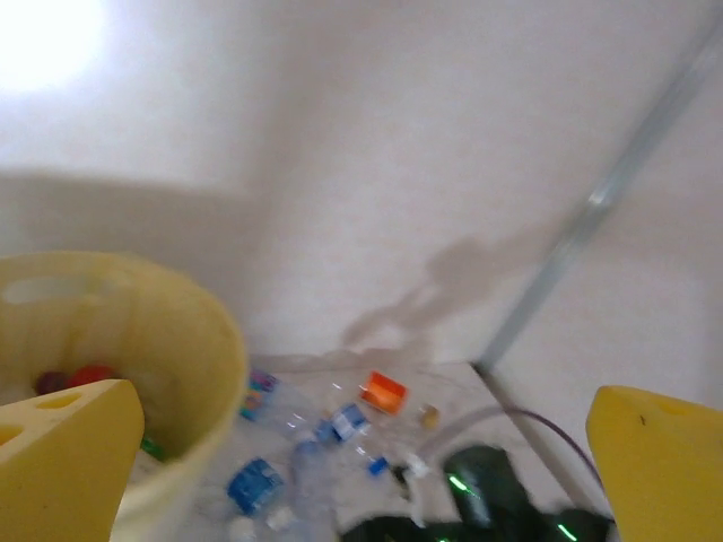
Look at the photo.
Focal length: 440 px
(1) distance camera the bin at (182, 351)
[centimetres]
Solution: I'd estimate 45.8 cm.
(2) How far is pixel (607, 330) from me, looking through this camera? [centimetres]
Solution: I'd estimate 84.2 cm.
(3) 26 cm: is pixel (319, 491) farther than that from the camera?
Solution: yes
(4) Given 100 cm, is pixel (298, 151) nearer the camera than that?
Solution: yes
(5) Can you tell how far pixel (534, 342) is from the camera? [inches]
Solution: It's 38.4 in away.
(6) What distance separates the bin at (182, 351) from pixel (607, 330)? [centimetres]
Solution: I get 76.3 cm.
